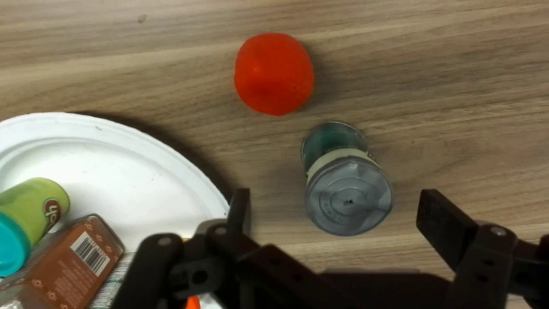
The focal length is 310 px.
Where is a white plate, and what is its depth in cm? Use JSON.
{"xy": [130, 181], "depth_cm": 23.5}
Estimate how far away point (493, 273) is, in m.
0.086
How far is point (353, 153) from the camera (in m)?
0.163
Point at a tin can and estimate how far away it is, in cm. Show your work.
Location: (349, 190)
Edge pixels: (307, 181), (384, 174)
Size in the image = √((384 - 307)² + (181 - 174)²) = 77 px
Physical size ≈ 3.8 cm
Distance from the camera = focal length × physical size / size in the image = 310 × 3.8 / 77 = 15.3 cm
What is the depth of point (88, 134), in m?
0.199
